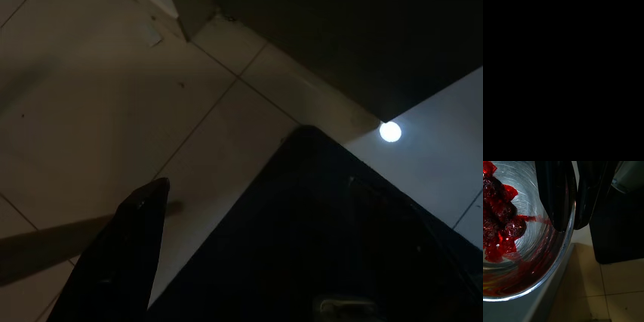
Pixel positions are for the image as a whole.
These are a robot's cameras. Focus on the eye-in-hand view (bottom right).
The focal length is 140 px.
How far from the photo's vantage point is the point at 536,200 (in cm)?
13.0

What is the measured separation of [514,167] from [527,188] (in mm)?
24

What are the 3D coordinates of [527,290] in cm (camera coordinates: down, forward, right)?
(3.7, 10.0, -2.7)

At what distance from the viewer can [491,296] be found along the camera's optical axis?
4.42 inches

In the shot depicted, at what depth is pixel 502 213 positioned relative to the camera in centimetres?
14.4

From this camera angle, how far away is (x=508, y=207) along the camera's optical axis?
14.2 cm

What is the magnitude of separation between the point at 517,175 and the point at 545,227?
59 millimetres

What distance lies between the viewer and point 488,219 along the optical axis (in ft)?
0.470

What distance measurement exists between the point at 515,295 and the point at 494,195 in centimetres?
10.7

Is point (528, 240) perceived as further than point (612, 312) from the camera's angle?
No

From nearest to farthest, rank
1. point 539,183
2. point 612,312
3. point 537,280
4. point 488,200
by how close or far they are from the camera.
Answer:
1. point 539,183
2. point 537,280
3. point 488,200
4. point 612,312

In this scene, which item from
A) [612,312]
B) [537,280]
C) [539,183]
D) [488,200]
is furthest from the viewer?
[612,312]

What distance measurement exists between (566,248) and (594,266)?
2.675 ft

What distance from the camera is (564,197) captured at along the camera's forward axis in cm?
7.2

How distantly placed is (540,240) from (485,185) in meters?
0.088

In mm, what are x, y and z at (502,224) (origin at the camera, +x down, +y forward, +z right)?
(-19, 149, -69)

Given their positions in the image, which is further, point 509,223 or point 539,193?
point 509,223

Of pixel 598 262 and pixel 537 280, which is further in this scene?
pixel 598 262

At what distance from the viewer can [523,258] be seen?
5.55 inches

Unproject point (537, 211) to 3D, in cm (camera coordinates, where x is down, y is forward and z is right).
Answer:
(-3.0, 13.1, -2.6)

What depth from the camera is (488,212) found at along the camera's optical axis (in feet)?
0.481

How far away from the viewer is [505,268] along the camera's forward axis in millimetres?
146
